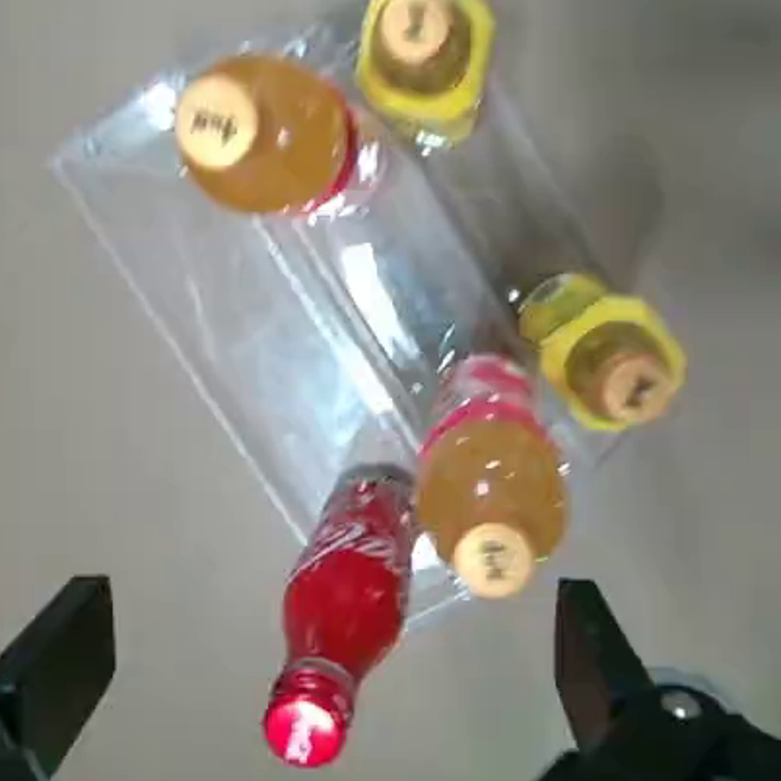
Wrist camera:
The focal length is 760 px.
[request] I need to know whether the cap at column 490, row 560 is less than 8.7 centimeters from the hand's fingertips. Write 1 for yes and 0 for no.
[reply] 0
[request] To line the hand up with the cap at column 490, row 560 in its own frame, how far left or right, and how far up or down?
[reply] right by 4.5 centimeters, down by 3.8 centimeters
